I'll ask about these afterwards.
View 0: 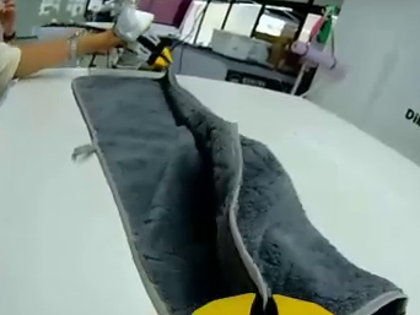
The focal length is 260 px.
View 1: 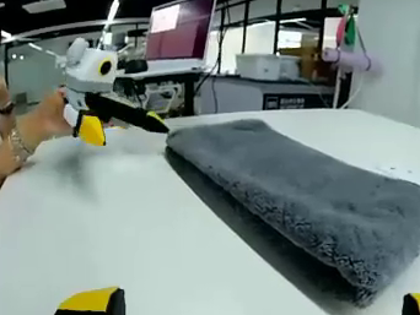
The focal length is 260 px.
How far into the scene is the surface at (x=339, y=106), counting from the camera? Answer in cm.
about 245.0 cm
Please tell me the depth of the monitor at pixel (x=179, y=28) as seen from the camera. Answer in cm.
about 79.6 cm
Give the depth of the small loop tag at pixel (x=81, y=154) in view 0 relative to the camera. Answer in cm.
about 28.1 cm
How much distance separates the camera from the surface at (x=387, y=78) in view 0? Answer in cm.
about 212.0 cm
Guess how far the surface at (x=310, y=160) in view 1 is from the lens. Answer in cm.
about 29.9 cm
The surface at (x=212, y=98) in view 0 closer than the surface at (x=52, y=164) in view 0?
no
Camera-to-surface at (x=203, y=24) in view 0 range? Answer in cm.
about 581.9 cm
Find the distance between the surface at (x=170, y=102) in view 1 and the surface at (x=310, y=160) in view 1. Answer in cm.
about 297.9 cm
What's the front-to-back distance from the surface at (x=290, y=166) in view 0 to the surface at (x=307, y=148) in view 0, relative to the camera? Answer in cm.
about 10.4 cm
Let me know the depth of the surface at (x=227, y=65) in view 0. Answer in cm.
about 232.8 cm
